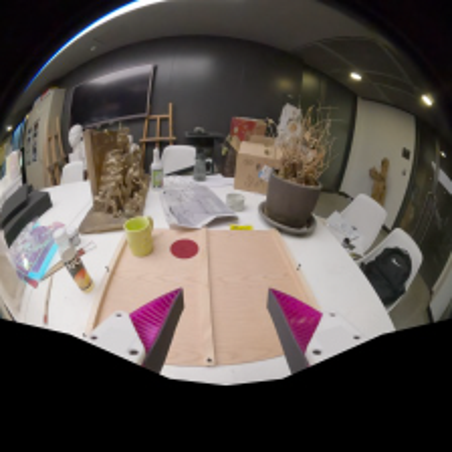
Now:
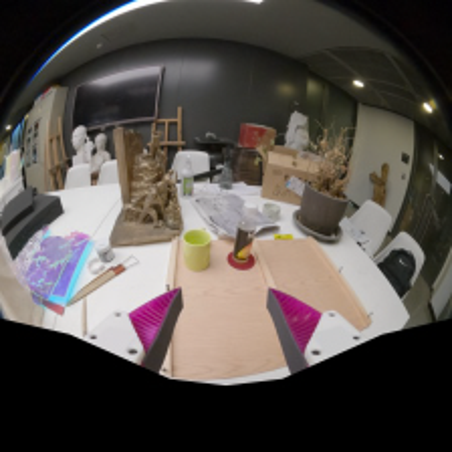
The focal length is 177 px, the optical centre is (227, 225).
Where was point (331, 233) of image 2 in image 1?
[303, 225]
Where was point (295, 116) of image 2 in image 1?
[287, 108]
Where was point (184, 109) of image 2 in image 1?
[175, 105]
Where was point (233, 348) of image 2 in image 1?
hidden
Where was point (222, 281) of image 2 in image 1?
[158, 268]
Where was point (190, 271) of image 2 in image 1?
[133, 256]
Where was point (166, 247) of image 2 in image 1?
[120, 234]
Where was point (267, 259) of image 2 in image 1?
[211, 249]
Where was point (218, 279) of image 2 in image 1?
[155, 265]
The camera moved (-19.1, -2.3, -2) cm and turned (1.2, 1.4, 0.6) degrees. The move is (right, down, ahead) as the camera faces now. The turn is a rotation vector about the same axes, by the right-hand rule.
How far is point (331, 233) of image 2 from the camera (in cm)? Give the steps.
In image 1: (303, 225)
Lens distortion: too large to triangulate
Depth by eye ≈ 72.1 cm
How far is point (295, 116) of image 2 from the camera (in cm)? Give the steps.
In image 1: (287, 108)
Lens distortion: too large to triangulate
Depth by eye ≈ 194.6 cm
